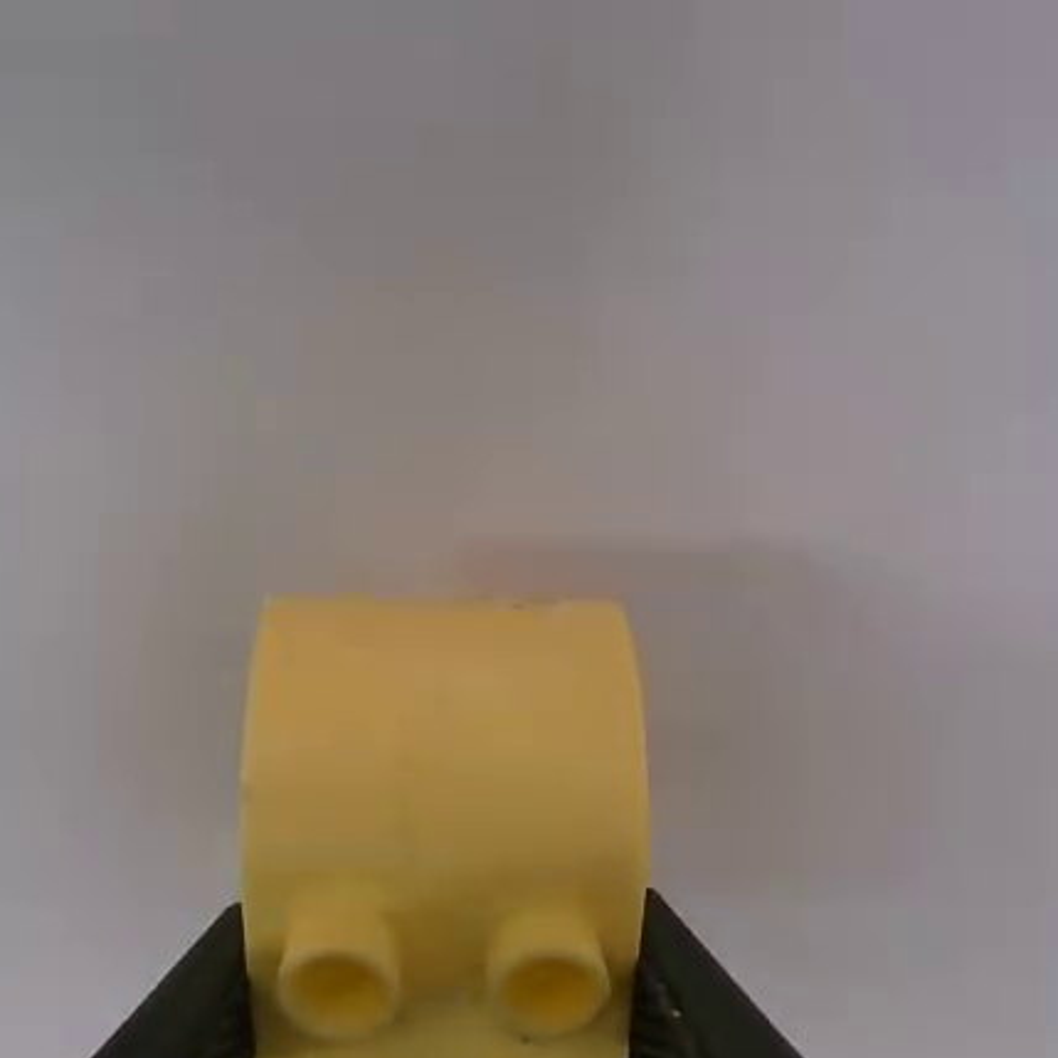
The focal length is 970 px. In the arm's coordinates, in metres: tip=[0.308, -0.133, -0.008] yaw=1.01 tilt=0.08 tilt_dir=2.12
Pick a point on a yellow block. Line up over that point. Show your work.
Yellow block: pixel (445, 768)
Where the gripper would land: (440, 950)
Error right in the image ≈ 0.000 m
Error up in the image ≈ 0.024 m
Image right, in the arm's axes = (cos(yaw), sin(yaw)) = (cos(1.01), sin(1.01)) = (0.532, 0.847)
Image up, in the arm's axes = (-sin(yaw), cos(yaw)) = (-0.847, 0.532)
Move = error right × image right + error up × image up = 0.000 × (0.532, 0.847) + 0.024 × (-0.847, 0.532) = (-0.020, 0.013) m
New position = tip + move = (0.308, -0.133) + (-0.020, 0.013) = (0.288, -0.120) m
Distance to move = √((-0.020)² + 0.013²) = 0.024 m
Lined up before moving (within 0.02 m)? 0.024 ≥ 0.02, so no
